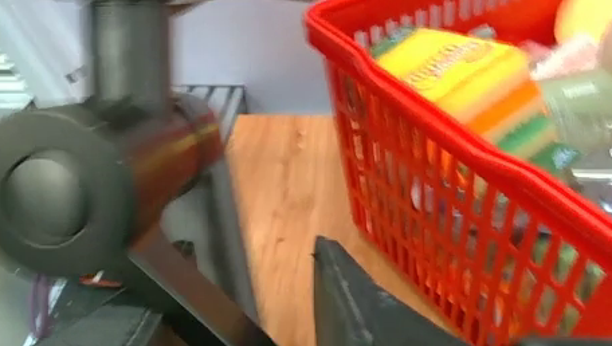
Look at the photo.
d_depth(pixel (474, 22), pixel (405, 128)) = 147 millimetres
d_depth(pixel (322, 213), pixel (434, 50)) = 194 millimetres
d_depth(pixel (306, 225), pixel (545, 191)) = 317 millimetres
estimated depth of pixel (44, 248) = 93 millimetres
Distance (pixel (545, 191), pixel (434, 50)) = 166 millimetres
